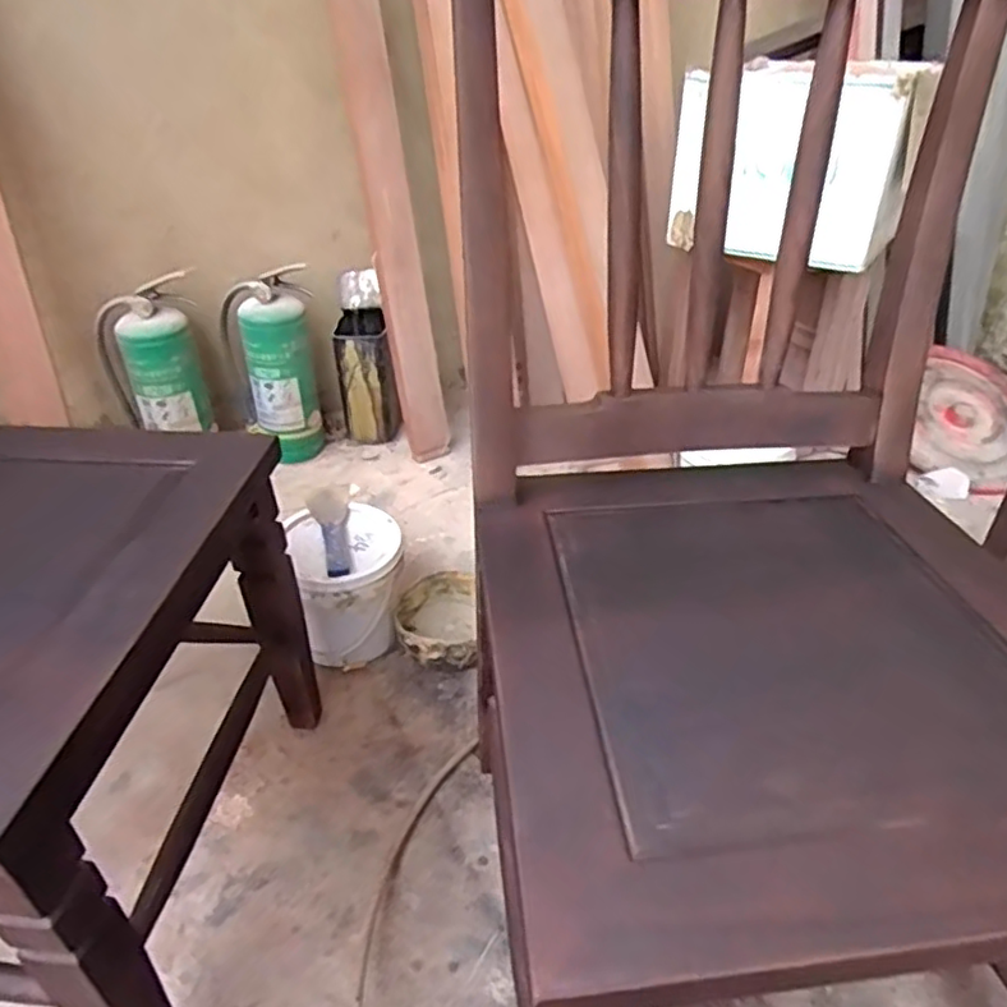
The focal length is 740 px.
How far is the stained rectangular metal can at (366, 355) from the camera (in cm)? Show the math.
Edges: (349, 269), (378, 444)
True span ≈ 38.2 cm
Span in pixels = √((378 - 349)² + (444 - 269)²) = 177 px
Depth = focal length × true span / span in pixels = 740 × 38.2 / 177 = 159.7 cm
